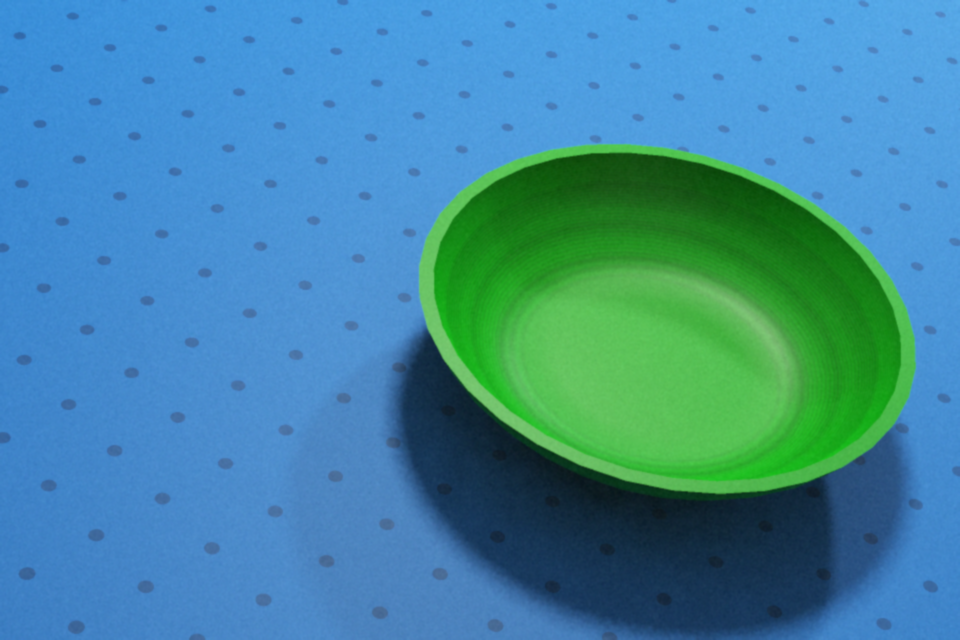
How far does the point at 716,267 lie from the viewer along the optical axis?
0.436m

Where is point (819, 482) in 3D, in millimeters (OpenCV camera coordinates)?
(68, 33, 402)

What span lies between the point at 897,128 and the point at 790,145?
0.031 m

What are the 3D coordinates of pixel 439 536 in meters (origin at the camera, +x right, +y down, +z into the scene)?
(-0.008, 0.041, 0.377)

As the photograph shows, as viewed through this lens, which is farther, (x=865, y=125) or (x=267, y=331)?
(x=865, y=125)

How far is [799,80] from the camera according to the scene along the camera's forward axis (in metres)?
0.504

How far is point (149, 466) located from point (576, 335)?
0.310 ft

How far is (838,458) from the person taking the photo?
377mm

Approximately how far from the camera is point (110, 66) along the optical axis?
467 millimetres

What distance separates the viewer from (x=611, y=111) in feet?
1.583

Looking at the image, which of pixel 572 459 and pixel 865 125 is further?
pixel 865 125

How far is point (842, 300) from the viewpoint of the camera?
0.422 meters

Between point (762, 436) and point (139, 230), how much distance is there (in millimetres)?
139

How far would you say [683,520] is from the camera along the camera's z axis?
38.9 cm

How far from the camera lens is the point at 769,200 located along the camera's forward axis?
0.435 m

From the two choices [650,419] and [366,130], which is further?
[366,130]

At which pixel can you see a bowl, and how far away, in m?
(666, 321), 0.424 m

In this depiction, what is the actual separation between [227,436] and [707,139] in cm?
15.4
